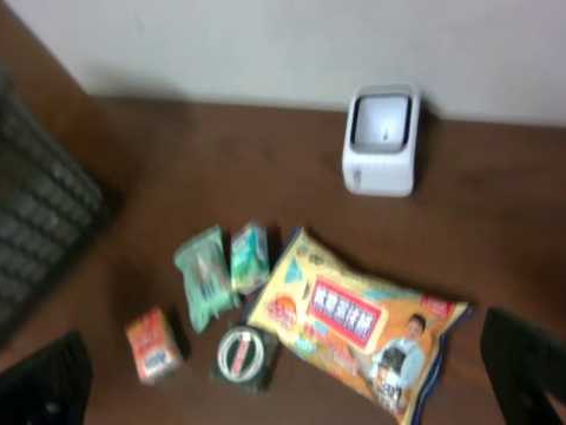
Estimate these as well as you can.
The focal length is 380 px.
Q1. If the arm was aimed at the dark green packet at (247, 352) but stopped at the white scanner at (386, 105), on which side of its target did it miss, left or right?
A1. right

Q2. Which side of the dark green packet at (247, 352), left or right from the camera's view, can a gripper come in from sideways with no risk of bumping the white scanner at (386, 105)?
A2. left

